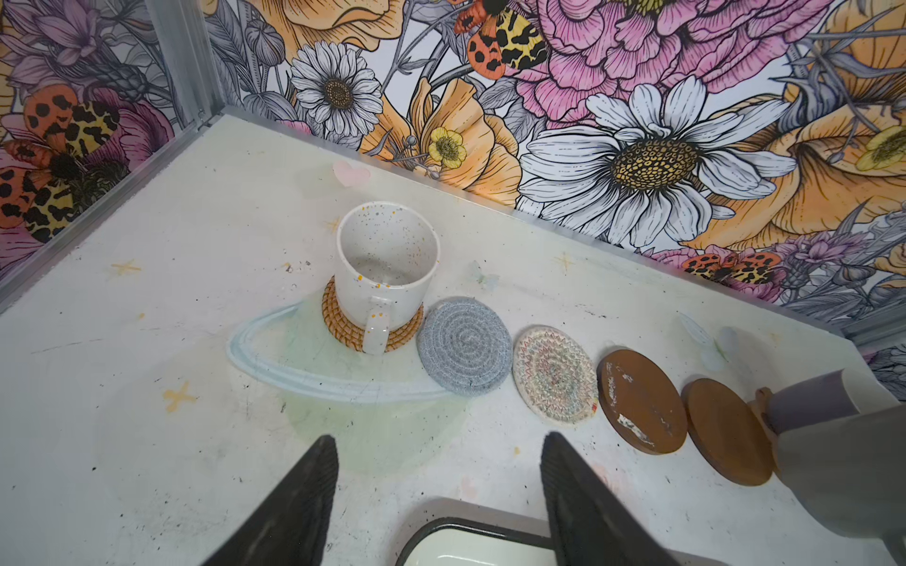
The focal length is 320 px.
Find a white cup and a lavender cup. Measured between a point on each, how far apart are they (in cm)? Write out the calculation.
White cup: at (387, 260), depth ≈ 35.2 cm
Lavender cup: at (814, 401), depth ≈ 36.7 cm
Offset in the image plane ≈ 51.4 cm
Depth offset = 36.7 − 35.2 = 1.5 cm
Straight-line distance = √(offset in the image plane² + depth offset²) = √(51.4² + 1.5²) = 51.4 cm
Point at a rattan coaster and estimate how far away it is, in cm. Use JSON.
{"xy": [338, 319], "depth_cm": 32.2}
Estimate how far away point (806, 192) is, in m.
0.44
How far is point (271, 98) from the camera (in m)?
0.47
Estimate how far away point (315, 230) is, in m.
0.38
